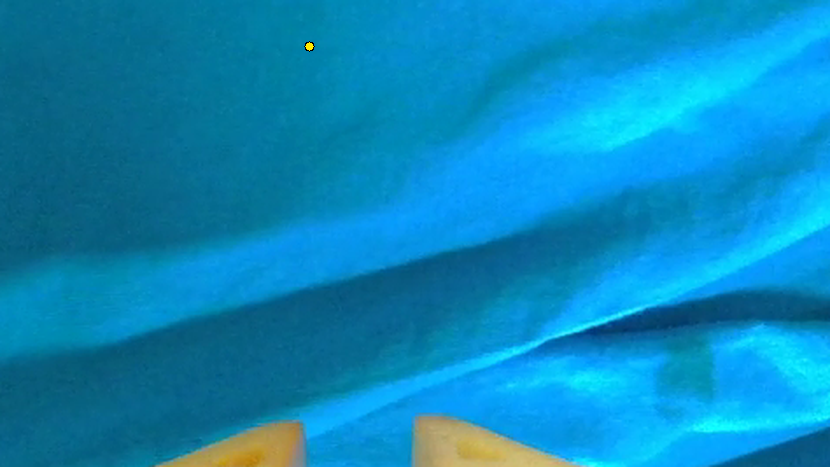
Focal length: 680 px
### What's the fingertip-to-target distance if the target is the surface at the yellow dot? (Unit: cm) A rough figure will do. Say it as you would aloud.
seven centimetres

